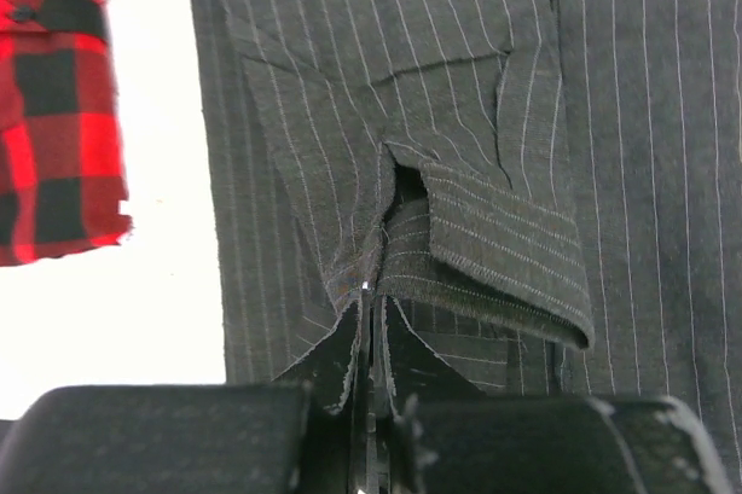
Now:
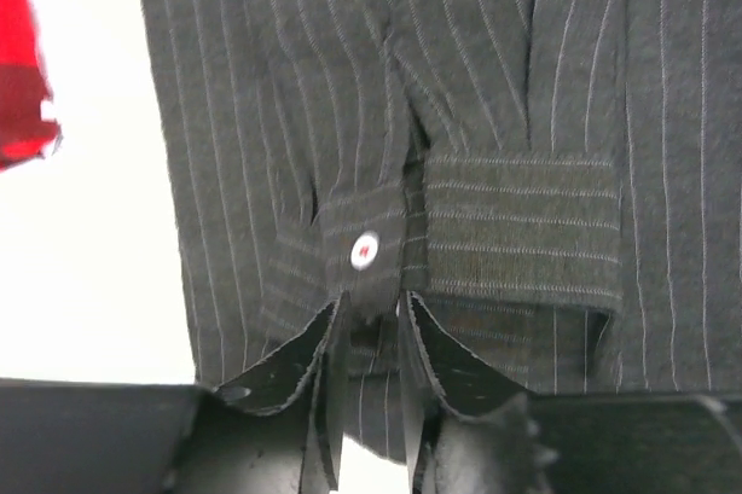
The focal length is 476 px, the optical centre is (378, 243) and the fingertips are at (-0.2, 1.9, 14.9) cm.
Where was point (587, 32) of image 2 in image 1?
[542, 131]
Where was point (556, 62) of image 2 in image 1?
[520, 148]
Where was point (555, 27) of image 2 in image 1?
[515, 126]
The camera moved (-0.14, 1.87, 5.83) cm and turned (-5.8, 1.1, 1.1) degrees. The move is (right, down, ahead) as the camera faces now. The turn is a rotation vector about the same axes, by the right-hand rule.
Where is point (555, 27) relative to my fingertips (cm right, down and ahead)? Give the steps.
Match in image 1: (515, 126)
Lens distortion: small
Corrected for the turn = (515, 126) rotated by (5.8, -1.1, -1.1) degrees = (506, 72)
Parallax in x = 506 - 555 = -49 px
Pixels from centre = 506 - 378 = 128 px
Depth = (focal length * move right - pixels from centre * move ahead) / parallax = (476 * (-0.14) - 128 * 5.83) / (-49) = (-66.64 - 746.24) / (-49) = -812.88 / (-49) = 16.6 cm
Right of the camera = (x - centre x) * depth / focal length = (555 - 378) * 16.6 / 476 = 6.2 cm
Down from the camera = (y - centre y) * depth / focal length = (27 - 243) * 16.6 / 476 = -7.5 cm
From the fingertips = (right, down, depth) - fingertips = (6.2, -7.5, 16.6) - (-0.2, 1.9, 14.9) = (6.4, -9.4, 1.7) cm
Between the fingers? no
